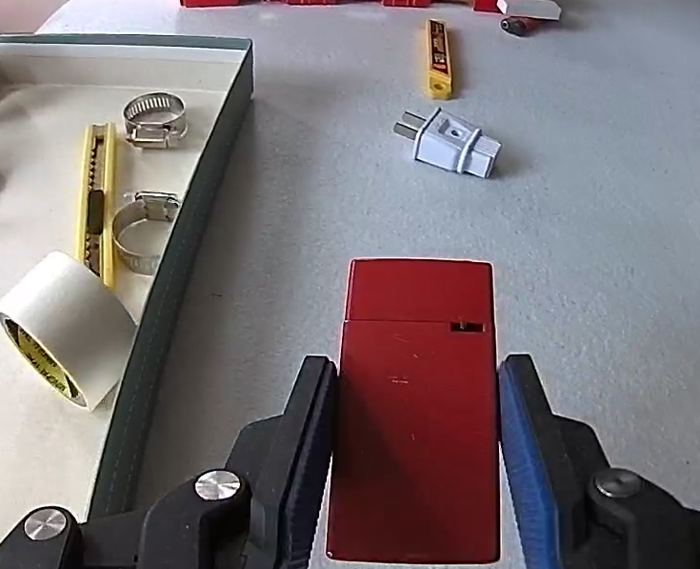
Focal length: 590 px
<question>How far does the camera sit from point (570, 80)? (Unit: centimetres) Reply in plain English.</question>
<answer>From the viewpoint of this photo, point (570, 80) is 37.6 centimetres away.</answer>
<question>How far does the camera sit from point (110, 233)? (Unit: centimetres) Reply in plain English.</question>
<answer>From the viewpoint of this photo, point (110, 233) is 23.6 centimetres away.</answer>
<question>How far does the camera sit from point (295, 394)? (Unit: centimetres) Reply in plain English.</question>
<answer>From the viewpoint of this photo, point (295, 394) is 10.7 centimetres away.</answer>
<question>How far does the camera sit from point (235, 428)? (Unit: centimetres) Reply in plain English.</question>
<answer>From the viewpoint of this photo, point (235, 428) is 20.0 centimetres away.</answer>
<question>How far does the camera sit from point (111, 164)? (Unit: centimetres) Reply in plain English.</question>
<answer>From the viewpoint of this photo, point (111, 164) is 26.4 centimetres away.</answer>
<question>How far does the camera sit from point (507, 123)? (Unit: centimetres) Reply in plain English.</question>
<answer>From the viewpoint of this photo, point (507, 123) is 33.3 centimetres away.</answer>
